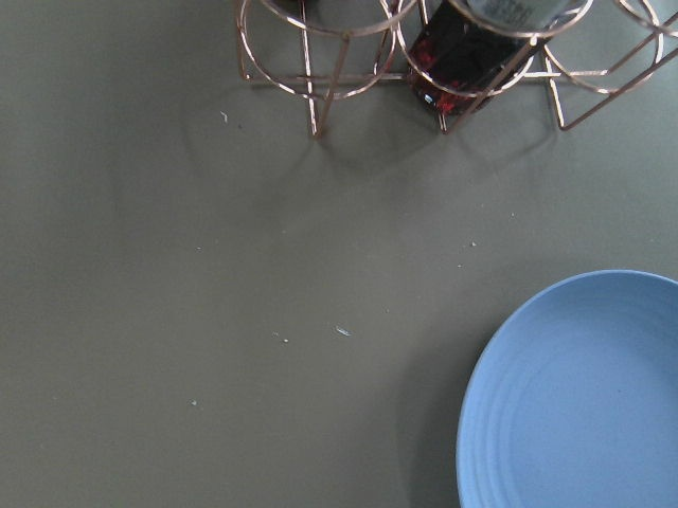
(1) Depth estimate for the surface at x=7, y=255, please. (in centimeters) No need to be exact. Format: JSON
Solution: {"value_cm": 28}
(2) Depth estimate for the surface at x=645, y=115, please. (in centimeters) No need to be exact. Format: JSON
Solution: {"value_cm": 36}
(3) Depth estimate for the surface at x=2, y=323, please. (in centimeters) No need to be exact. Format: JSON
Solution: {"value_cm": 27}
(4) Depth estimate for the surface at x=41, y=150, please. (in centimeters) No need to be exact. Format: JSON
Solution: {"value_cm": 29}
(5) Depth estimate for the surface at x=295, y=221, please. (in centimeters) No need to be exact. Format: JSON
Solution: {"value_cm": 31}
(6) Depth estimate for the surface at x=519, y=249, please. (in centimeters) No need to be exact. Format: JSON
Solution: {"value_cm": 33}
